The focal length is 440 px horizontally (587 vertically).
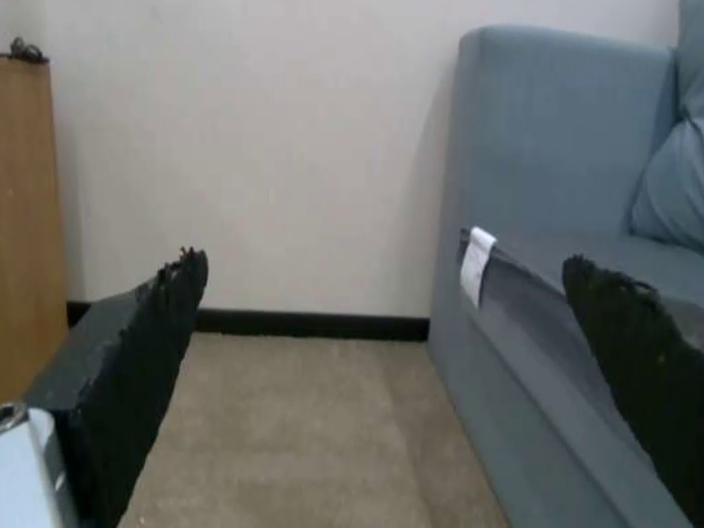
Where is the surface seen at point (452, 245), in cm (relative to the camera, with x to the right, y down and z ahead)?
(21.7, -2.9, 95.1)

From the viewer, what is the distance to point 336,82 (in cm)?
98.4

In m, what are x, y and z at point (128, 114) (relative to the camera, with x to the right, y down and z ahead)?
(-0.479, -0.241, 0.937)

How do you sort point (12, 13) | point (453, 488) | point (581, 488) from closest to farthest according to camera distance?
point (581, 488) < point (453, 488) < point (12, 13)

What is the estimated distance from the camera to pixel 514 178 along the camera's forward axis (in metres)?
0.901

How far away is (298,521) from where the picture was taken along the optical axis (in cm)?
62.9

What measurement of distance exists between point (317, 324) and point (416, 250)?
0.279 m

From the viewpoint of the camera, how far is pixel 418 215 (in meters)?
1.070

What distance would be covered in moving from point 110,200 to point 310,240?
447 mm

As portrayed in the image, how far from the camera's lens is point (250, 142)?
0.983 m

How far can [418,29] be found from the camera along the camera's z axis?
98.5 cm

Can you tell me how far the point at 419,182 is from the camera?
1.054 metres

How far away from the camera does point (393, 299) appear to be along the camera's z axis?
1103 mm

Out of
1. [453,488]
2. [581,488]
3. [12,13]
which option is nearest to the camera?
[581,488]

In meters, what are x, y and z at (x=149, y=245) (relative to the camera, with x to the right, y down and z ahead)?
(-0.460, -0.031, 0.990)

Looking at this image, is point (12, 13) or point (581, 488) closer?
point (581, 488)

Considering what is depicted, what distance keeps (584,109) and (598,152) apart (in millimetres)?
74

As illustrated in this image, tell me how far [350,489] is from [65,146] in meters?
0.799

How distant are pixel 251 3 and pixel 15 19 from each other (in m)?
0.468

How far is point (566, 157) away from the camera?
905 mm

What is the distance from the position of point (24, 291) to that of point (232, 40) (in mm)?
537

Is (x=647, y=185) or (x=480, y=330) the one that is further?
(x=647, y=185)

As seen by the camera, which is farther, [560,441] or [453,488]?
[453,488]
